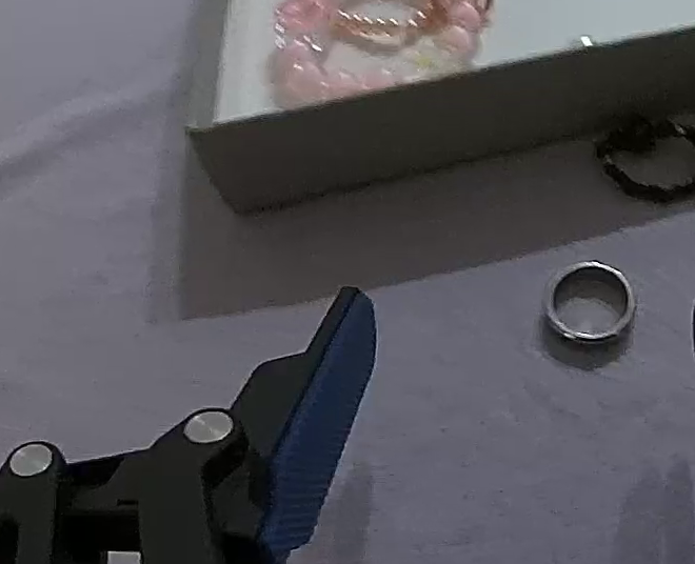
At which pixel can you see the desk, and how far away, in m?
(10, 247), 0.209 m

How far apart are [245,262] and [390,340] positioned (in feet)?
0.159

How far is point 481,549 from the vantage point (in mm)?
126

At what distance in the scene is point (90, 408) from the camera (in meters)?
0.167

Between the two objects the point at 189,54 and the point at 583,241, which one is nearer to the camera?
the point at 583,241

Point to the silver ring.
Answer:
(587, 303)

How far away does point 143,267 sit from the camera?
188mm

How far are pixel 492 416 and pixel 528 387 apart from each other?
1.0cm

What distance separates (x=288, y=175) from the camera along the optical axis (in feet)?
0.575

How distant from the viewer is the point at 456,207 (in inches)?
6.76

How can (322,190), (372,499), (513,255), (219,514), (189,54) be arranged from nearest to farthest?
(219,514)
(372,499)
(513,255)
(322,190)
(189,54)

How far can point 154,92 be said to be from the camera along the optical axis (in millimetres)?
234

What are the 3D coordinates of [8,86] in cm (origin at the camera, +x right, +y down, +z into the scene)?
(-16.5, -7.7, 26.8)

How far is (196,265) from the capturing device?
18.4cm

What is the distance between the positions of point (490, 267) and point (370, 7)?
11.9 cm

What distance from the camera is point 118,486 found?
8.3cm

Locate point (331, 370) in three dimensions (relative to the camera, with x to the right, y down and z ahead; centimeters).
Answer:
(-0.3, 1.4, 10.0)

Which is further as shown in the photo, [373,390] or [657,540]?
[373,390]

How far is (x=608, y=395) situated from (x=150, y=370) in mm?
114
